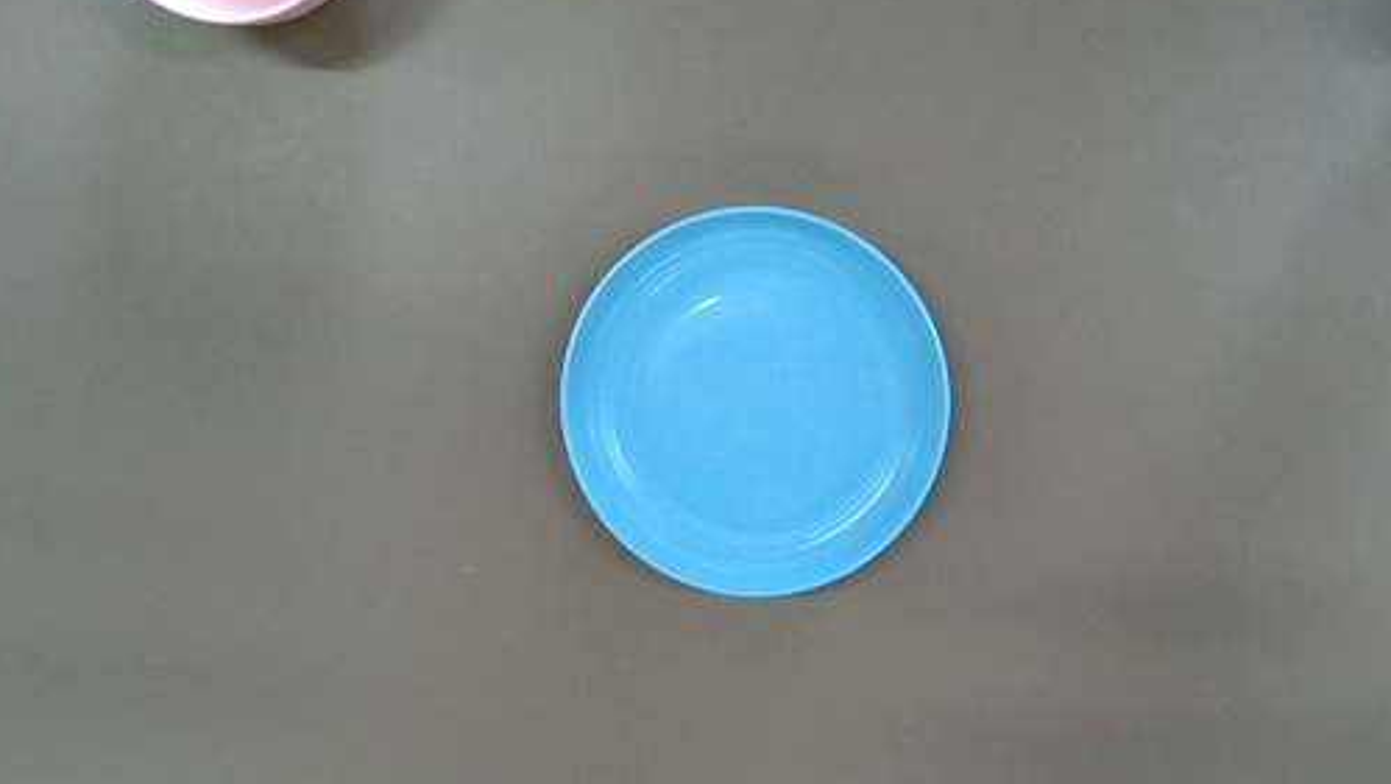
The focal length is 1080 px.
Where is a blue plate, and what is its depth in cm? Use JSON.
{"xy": [756, 405], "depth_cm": 56.7}
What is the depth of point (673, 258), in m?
0.546
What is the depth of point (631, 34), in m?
0.533
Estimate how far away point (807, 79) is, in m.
0.536
